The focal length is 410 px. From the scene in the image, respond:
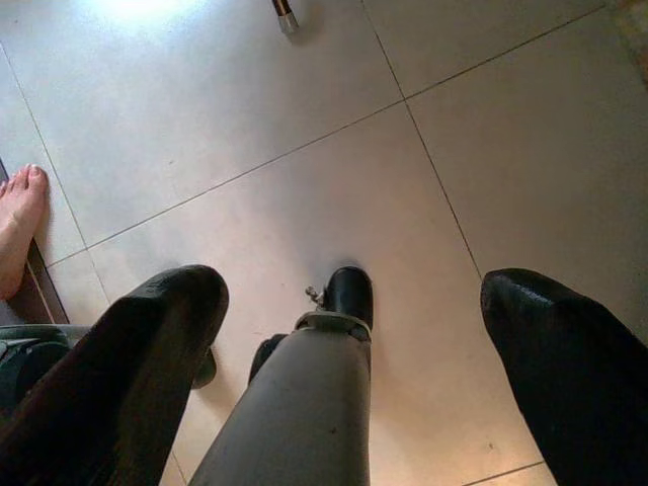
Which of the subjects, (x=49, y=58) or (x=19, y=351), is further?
(x=49, y=58)

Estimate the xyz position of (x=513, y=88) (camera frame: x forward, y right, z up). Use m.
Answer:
(0.594, 0.277, 0.218)

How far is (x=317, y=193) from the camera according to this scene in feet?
2.082

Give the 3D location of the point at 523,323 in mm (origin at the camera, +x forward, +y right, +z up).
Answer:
(82, 40, -17)

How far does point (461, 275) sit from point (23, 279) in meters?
0.744

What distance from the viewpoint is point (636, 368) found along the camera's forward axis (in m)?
0.060

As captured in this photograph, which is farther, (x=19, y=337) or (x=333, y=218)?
(x=333, y=218)

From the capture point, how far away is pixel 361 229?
0.627 meters

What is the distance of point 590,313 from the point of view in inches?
2.72

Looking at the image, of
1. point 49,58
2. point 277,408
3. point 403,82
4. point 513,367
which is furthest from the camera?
point 49,58

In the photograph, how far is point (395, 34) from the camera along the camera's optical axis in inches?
23.94

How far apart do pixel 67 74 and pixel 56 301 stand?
39.0cm

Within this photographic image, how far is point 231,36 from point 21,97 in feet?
1.289

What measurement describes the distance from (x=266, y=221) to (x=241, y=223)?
4.2cm

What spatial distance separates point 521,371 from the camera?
83 mm

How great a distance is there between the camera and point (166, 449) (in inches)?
3.15

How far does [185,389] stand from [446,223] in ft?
1.864

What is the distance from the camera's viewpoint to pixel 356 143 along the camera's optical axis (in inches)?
24.55

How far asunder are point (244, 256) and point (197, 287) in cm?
57.5

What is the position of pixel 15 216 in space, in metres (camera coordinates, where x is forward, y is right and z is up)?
(0.672, -0.509, 0.037)

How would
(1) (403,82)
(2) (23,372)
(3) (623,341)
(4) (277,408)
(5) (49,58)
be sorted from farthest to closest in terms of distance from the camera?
(5) (49,58) → (1) (403,82) → (2) (23,372) → (4) (277,408) → (3) (623,341)

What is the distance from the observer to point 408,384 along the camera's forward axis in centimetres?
62.7
